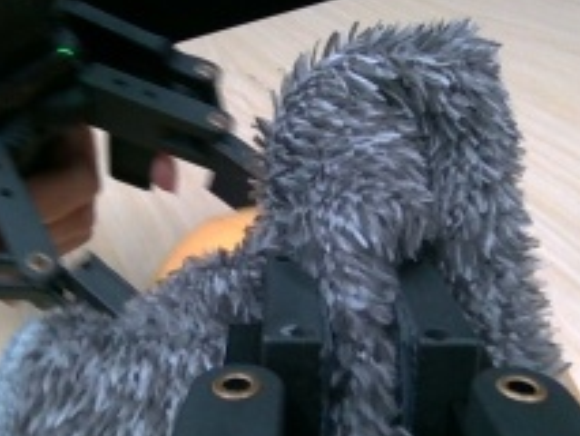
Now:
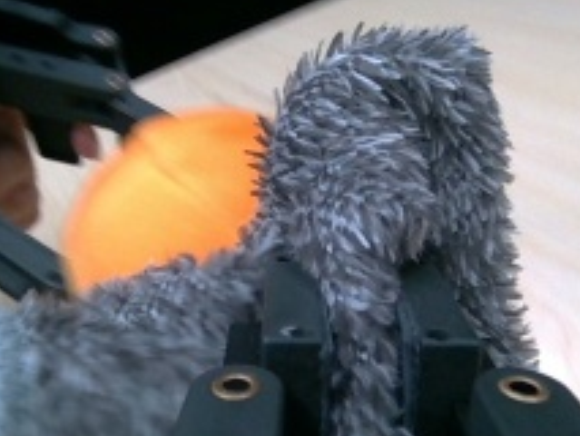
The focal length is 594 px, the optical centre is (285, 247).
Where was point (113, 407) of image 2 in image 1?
moved
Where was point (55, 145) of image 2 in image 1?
moved
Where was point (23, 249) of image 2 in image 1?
moved
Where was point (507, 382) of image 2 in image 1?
on the gripper
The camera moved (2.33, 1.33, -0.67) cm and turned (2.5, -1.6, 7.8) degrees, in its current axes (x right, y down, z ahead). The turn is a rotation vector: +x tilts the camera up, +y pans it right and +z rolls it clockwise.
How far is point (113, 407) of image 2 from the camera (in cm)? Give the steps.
Match in image 1: it moved, so can't triangulate
Estimated depth ≈ 8.4 cm
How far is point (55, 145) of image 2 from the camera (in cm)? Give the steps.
Match in image 1: it moved, so can't triangulate
Estimated depth ≈ 23.2 cm
